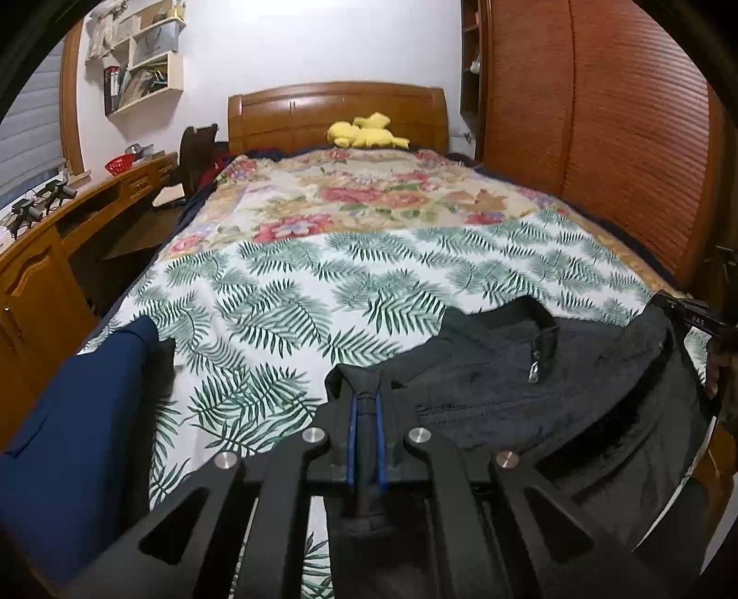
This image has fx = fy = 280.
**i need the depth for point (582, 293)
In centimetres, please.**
46 centimetres.

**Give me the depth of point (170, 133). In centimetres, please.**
135 centimetres.

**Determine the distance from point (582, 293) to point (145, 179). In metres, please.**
1.95 metres.

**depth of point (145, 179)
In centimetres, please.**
112 centimetres.

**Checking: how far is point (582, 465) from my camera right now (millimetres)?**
163 millimetres.

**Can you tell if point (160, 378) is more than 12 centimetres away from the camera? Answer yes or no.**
Yes.

